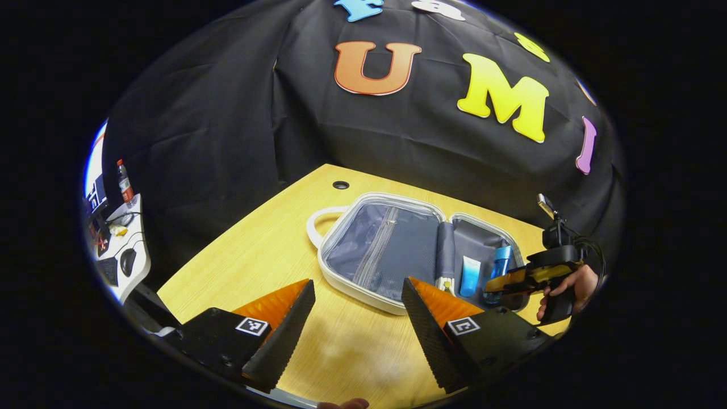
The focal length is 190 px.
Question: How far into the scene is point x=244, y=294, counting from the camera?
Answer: About 23.2 centimetres

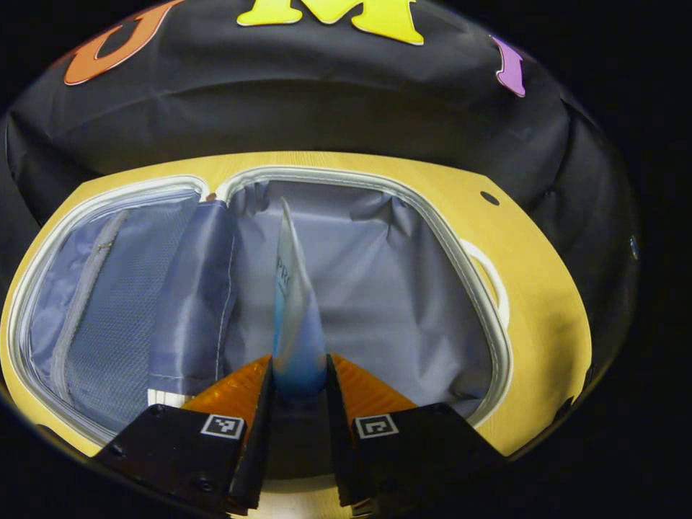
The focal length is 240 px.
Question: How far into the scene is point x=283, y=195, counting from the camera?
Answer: About 23.8 centimetres

